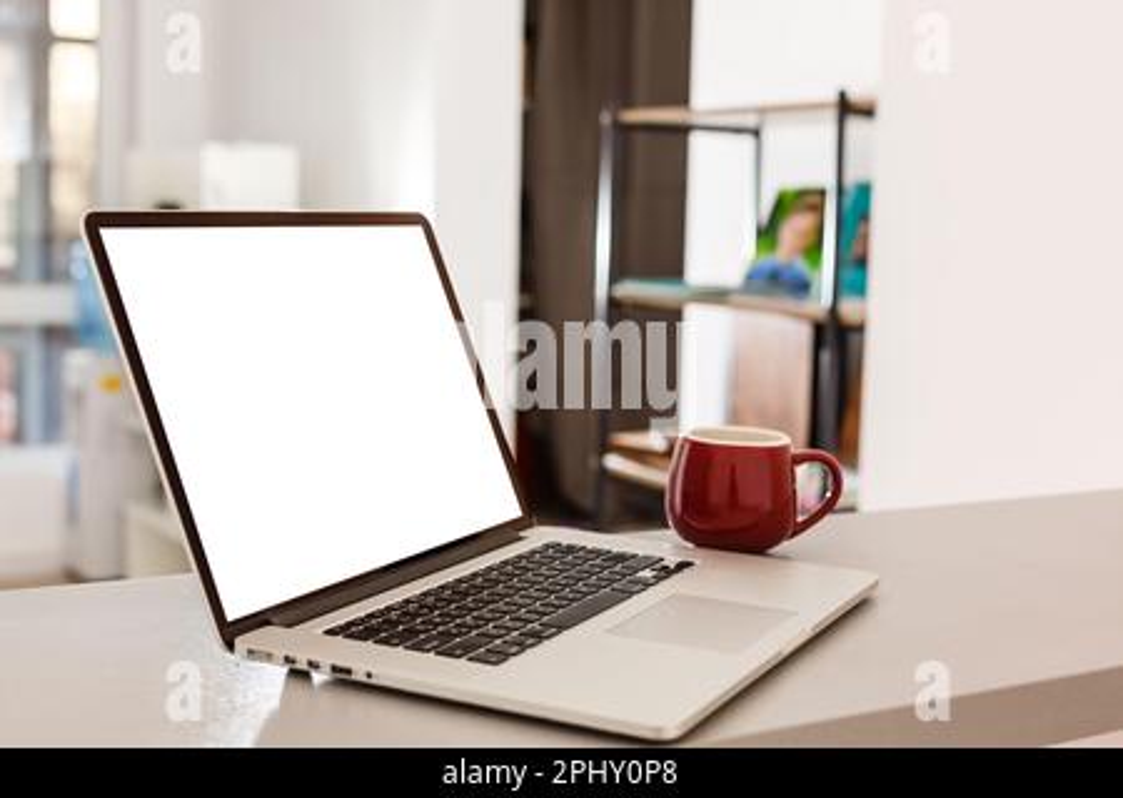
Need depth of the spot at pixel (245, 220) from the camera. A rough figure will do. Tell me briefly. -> That's 4 feet.
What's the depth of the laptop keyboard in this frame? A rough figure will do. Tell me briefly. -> It's roughly 4 feet from the lens.
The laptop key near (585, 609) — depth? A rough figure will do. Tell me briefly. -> 4 feet, roughly.
